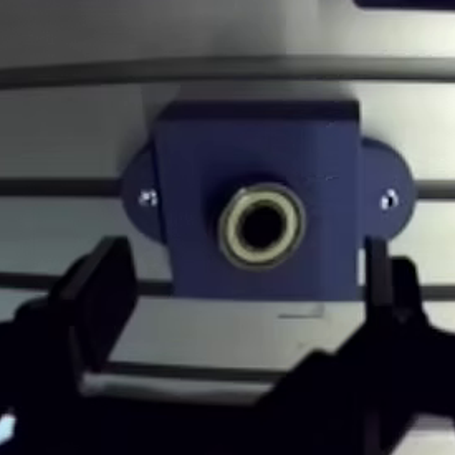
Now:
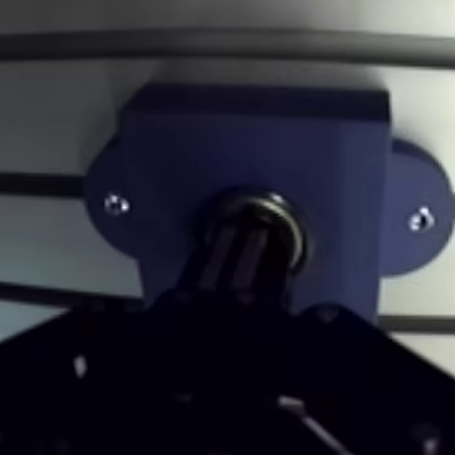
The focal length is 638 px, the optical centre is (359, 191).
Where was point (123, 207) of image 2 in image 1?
[153, 202]
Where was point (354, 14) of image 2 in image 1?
[326, 42]
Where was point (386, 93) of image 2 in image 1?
[356, 102]
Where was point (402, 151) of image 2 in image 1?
[370, 146]
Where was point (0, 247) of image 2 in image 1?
[43, 243]
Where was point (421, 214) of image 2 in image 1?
[388, 195]
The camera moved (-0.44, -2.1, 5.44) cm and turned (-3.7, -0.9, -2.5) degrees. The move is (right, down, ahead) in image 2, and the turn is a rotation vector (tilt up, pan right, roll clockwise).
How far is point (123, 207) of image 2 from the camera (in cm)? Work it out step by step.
Match in image 1: (153, 202)
Lens distortion: too large to triangulate
Depth by eye ≈ 19.3 cm
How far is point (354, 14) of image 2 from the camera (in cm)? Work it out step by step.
Match in image 1: (326, 42)
Lens distortion: too large to triangulate
Depth by eye ≈ 17.3 cm
